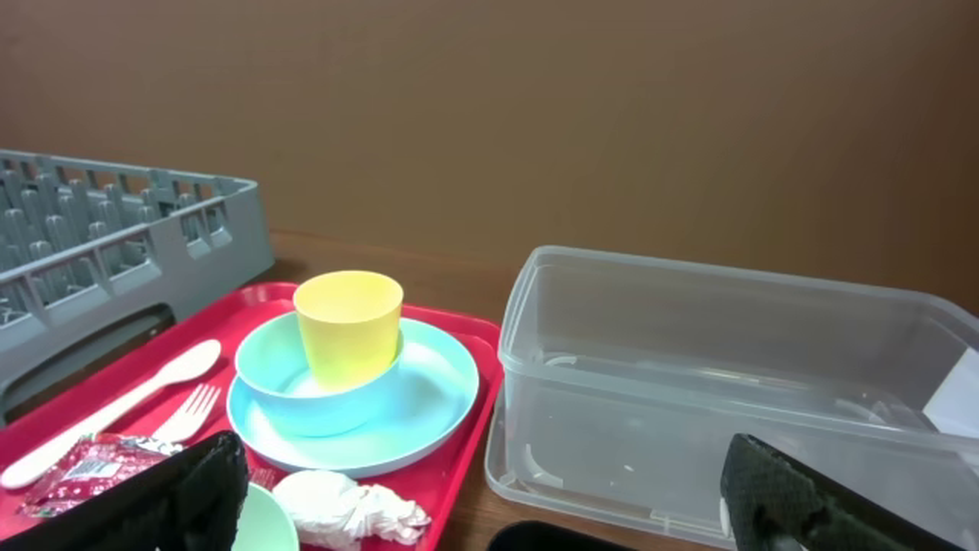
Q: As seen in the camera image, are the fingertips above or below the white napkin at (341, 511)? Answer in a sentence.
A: The fingertips appear above the white napkin at (341, 511) in the camera image.
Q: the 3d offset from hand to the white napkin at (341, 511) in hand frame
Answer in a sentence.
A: In the tool frame, the white napkin is offset from the fingertips by 7.7cm to the left, 15.5cm down and 11.5cm forward.
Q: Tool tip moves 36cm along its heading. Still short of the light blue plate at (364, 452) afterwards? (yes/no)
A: no
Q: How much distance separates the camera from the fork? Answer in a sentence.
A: The photo places the fork at a depth of 34.0cm.
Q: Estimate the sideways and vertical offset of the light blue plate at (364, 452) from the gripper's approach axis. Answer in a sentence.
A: The sideways and vertical offset from the gripper's axis to the light blue plate at (364, 452) is 8.2cm to the left and 17.7cm down.
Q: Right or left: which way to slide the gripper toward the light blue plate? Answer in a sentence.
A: Horizontally, the light blue plate is offset from the gripper to the left.
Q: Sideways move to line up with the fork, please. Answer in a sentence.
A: In the left-right direction, the fork is displaced from the claw by 21.3cm to the left.
